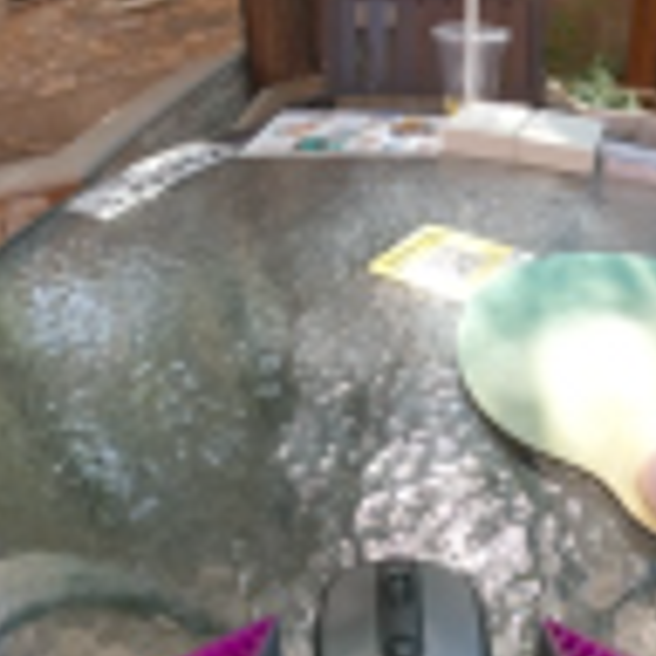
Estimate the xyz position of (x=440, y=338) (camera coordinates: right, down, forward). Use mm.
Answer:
(62, 5, 330)

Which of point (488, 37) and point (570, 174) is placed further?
point (488, 37)

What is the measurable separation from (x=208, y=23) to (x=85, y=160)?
1.803 meters

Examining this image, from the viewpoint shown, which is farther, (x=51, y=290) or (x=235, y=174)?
(x=235, y=174)

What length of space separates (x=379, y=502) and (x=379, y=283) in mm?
174

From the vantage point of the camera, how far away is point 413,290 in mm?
372

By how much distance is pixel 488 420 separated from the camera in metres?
0.274

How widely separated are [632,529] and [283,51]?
3.280 m

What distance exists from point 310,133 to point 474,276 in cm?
35.5

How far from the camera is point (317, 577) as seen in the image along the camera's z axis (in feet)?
0.706

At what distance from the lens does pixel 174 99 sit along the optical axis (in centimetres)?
225.9

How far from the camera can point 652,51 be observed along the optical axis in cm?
193.6

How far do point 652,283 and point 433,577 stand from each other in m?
0.273

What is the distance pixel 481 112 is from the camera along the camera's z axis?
59.8 centimetres

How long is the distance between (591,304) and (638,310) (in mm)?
31

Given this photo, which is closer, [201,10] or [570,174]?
[570,174]

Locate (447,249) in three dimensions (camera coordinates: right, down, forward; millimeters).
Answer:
(82, -56, 412)

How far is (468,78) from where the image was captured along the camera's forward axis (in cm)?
64.2

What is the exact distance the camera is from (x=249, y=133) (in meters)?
0.683

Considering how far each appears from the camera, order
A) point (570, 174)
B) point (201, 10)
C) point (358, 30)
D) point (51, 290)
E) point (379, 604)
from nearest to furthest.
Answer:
point (379, 604) < point (51, 290) < point (570, 174) < point (358, 30) < point (201, 10)

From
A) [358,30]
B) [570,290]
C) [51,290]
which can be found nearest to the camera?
[570,290]

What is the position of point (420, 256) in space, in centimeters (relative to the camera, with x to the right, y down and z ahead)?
(6.2, -5.0, 40.7)

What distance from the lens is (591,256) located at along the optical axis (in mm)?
392
